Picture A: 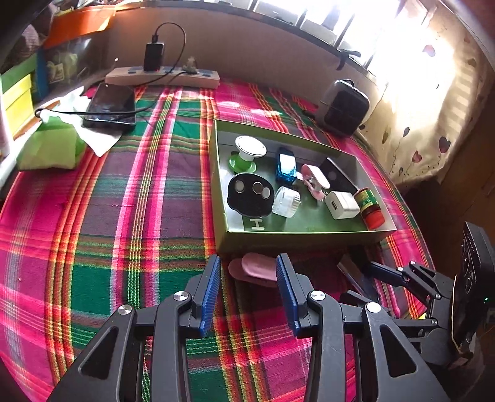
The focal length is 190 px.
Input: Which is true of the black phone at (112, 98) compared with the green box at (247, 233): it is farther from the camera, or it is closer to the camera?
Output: farther
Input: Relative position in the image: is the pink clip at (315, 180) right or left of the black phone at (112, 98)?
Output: right
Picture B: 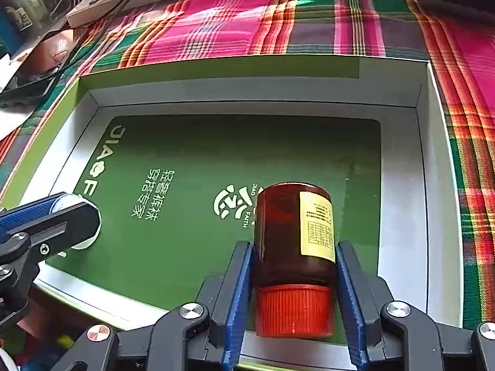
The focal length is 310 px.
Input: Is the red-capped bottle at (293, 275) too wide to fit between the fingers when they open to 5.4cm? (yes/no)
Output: no
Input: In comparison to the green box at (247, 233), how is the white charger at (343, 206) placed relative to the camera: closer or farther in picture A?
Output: farther
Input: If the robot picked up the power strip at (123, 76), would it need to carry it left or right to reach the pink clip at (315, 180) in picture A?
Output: right
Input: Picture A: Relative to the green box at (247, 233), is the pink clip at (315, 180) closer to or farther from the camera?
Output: farther
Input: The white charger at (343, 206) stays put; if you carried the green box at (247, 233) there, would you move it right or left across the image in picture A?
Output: right
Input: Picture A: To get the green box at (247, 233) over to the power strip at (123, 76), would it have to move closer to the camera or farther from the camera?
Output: farther
